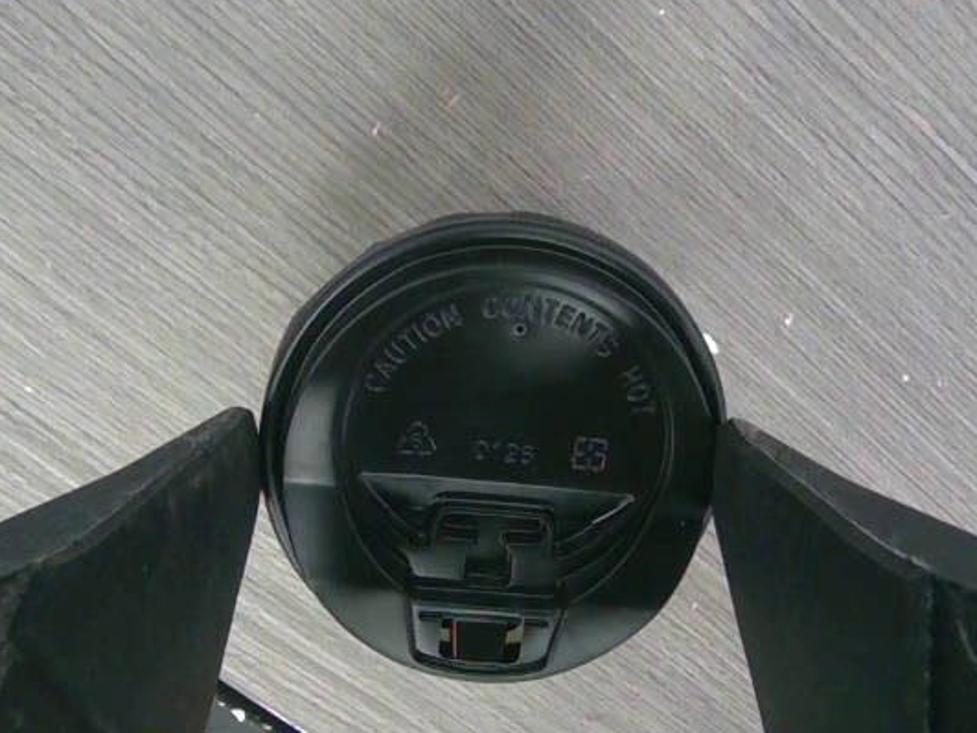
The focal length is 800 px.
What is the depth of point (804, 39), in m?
0.223
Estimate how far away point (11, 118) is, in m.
0.217
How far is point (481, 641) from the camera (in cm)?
14.9
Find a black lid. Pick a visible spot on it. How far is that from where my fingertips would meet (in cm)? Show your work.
Where the fingertips would meet: at (483, 434), depth: about 14.9 cm
Black lid: at (495, 411), depth: about 13.9 cm
Ahead = object depth - fingertip depth = 13.9 - 14.9 = -1.0 cm
Right of the fingertips: about 0.2 cm
Down from the fingertips: about -0.5 cm
Distance = sqrt(ahead^2 + right^2 + down^2) = sqrt((-1.0)^2 + 0.2^2 + (-0.5)^2) = 1.1 cm
